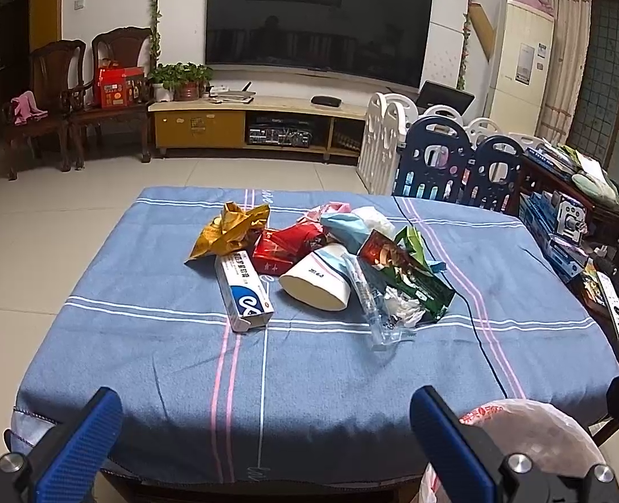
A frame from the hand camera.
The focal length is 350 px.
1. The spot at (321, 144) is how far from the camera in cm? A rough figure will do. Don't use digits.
two hundred forty-two centimetres
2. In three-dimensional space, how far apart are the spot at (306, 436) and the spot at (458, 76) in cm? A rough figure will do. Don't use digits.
three hundred twelve centimetres
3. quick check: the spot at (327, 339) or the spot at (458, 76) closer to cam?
the spot at (327, 339)
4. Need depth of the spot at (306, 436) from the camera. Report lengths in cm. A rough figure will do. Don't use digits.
thirty centimetres
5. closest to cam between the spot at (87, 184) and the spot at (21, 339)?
the spot at (21, 339)
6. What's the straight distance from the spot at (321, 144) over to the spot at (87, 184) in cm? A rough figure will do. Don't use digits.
one hundred sixty-one centimetres
